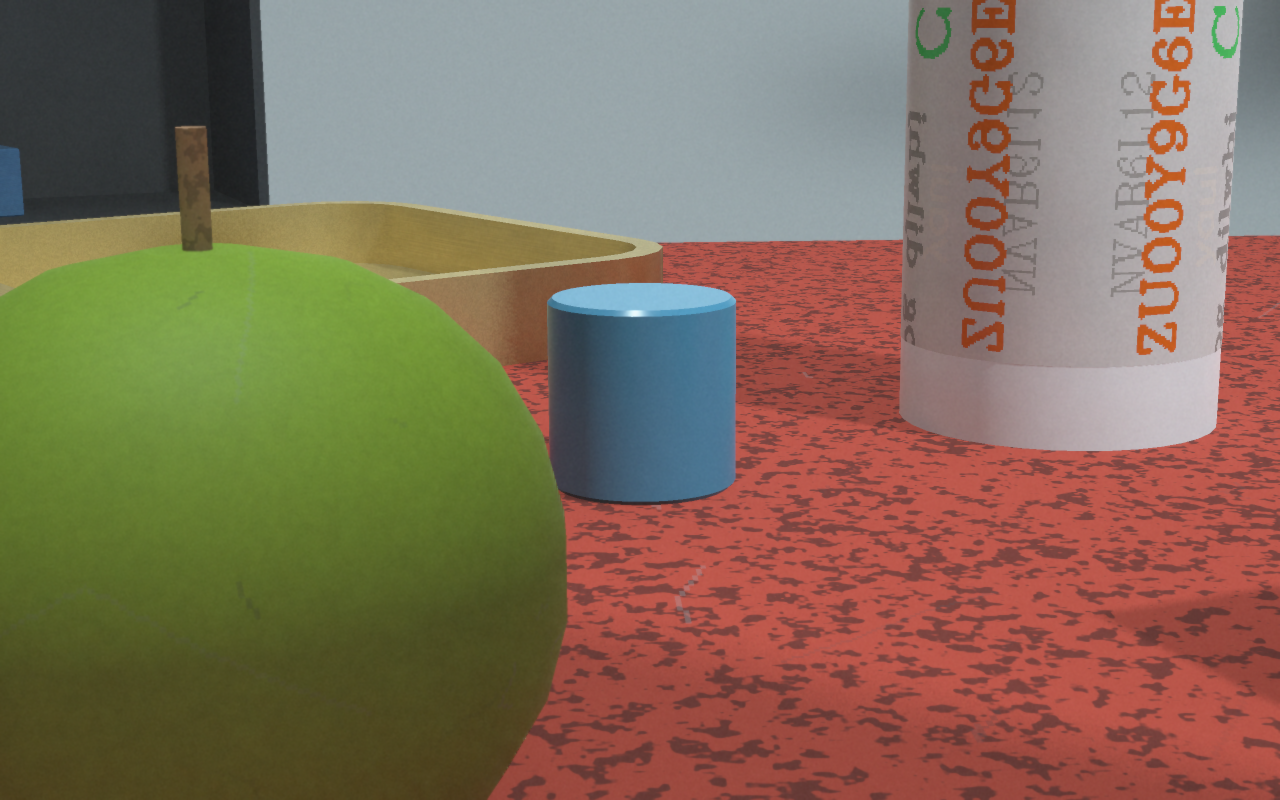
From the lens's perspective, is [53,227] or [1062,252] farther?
[53,227]

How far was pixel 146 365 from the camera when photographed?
134 mm

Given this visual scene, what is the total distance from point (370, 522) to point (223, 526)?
11 mm

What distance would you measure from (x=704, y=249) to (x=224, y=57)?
0.911m

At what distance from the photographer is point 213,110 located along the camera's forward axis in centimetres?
146.3

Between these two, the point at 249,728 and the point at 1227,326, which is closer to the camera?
the point at 249,728

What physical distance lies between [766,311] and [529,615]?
326 millimetres

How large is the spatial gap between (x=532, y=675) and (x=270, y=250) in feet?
0.138

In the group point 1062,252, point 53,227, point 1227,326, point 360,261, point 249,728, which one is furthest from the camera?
point 360,261

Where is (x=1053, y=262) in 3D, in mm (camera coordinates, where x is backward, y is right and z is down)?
(-312, 71, -24)

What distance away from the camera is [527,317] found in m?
0.399

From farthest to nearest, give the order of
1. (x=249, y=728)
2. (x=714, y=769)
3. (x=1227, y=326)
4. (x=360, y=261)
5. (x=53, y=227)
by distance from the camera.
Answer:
(x=360, y=261) > (x=53, y=227) > (x=1227, y=326) > (x=714, y=769) > (x=249, y=728)

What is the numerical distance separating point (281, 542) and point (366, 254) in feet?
1.361

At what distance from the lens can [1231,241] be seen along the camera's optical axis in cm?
60.0

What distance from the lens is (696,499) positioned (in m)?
0.287

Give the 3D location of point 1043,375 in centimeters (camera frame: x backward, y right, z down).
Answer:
(-31.7, 7.0, -0.4)

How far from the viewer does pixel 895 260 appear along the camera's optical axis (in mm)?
560

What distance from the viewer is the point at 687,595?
24.1 cm

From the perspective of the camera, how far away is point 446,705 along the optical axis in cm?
13.9

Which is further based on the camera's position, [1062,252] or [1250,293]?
[1250,293]

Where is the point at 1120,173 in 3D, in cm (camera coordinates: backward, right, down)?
(-30.8, 8.1, -3.8)

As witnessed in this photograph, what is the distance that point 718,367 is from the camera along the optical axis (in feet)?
0.937
